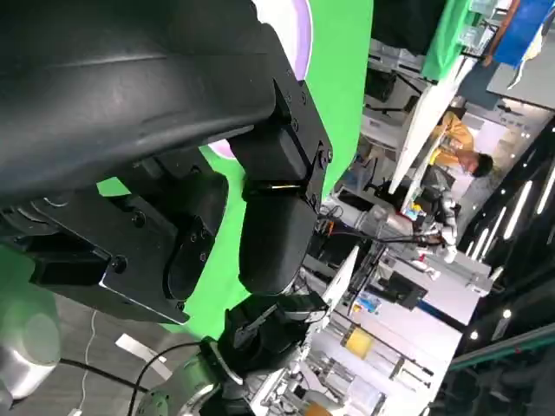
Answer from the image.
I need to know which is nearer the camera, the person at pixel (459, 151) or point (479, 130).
the person at pixel (459, 151)
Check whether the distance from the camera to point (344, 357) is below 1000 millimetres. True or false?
false
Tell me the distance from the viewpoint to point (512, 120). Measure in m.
about 4.027 metres
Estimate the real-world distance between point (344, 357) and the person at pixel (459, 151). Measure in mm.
about 1963 millimetres
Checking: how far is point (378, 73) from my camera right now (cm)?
about 271.2 centimetres
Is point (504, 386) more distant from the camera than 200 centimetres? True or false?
true
